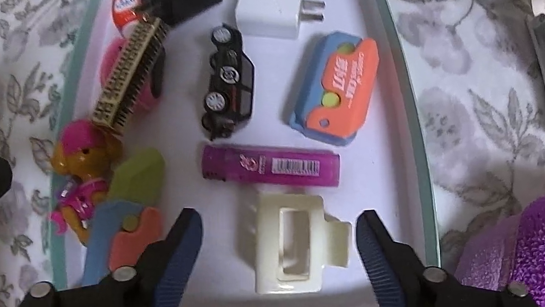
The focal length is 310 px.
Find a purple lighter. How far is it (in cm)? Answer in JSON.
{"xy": [271, 168], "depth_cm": 17.0}
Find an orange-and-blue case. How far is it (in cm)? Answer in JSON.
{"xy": [335, 86], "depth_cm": 17.1}
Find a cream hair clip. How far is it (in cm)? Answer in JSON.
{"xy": [288, 243], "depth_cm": 14.7}
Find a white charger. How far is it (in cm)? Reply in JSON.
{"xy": [271, 9], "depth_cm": 18.5}
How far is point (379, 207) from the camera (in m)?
0.170
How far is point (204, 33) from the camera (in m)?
0.214
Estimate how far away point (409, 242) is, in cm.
16.1
